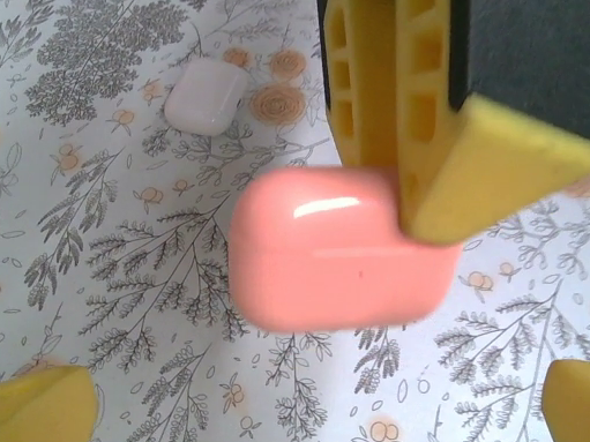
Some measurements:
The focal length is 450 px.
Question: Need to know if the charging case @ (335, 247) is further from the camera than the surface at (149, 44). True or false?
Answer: False

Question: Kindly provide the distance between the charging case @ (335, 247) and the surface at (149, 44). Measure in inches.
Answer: 12.1

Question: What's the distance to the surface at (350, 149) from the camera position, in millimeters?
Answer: 125

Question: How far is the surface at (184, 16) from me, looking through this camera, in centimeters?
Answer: 36.2

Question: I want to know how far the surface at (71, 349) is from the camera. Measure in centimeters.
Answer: 23.6

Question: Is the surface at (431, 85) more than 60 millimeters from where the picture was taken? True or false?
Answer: True

